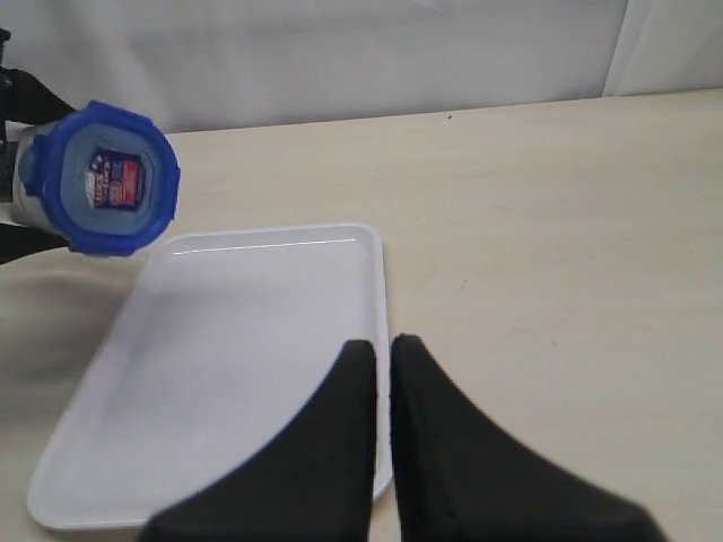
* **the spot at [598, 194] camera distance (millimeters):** 501
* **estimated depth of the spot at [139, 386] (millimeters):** 352
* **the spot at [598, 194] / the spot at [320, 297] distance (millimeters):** 272
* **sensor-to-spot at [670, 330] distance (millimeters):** 359
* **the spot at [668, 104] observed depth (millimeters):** 656
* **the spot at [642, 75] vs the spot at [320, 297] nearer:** spot at [320, 297]
